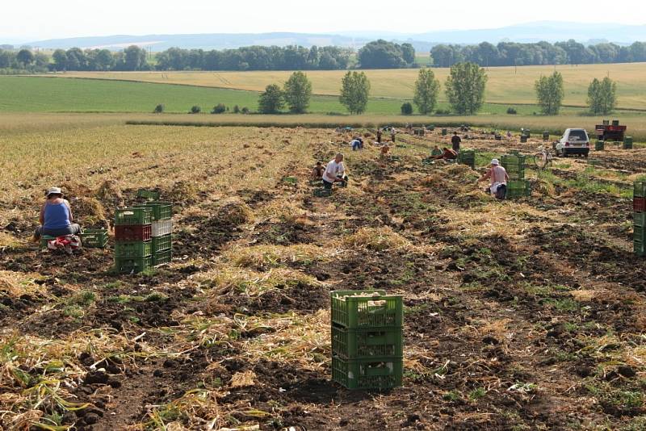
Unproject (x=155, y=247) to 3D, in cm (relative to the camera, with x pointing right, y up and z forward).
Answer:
(-286, -54, 1584)

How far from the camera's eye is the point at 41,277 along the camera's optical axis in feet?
48.3

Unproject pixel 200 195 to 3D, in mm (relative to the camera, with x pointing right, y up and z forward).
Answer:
(-3655, 591, 27750)

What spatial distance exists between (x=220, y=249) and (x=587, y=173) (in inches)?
862

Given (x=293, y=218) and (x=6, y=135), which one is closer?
(x=293, y=218)

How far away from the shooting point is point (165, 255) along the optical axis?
1634cm

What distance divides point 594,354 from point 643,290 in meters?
4.09

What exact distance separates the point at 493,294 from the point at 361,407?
5.59 m

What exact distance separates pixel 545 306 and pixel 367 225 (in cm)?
885

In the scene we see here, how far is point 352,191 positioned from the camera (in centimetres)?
2938

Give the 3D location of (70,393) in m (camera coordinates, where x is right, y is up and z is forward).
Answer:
(-2.40, -1.69, 8.84)

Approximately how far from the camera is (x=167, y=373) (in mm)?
9734

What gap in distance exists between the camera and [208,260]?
16.8 m

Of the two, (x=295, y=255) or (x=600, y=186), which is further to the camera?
(x=600, y=186)

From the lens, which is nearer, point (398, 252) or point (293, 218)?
point (398, 252)

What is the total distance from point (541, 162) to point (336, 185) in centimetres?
1445

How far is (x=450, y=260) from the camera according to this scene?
17109 millimetres

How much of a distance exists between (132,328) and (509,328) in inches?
186

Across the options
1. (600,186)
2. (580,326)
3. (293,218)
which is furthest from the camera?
(600,186)

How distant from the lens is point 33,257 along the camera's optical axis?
55.0 feet

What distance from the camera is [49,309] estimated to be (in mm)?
12539

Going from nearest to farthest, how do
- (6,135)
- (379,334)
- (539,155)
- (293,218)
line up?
(379,334) → (293,218) → (539,155) → (6,135)

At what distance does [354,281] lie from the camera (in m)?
15.0
